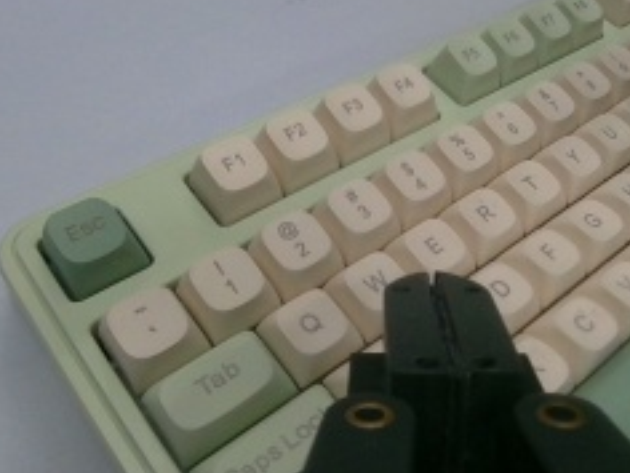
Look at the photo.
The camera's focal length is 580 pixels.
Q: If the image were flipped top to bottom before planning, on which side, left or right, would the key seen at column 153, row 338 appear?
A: left
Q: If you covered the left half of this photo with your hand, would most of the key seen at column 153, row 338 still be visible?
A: no
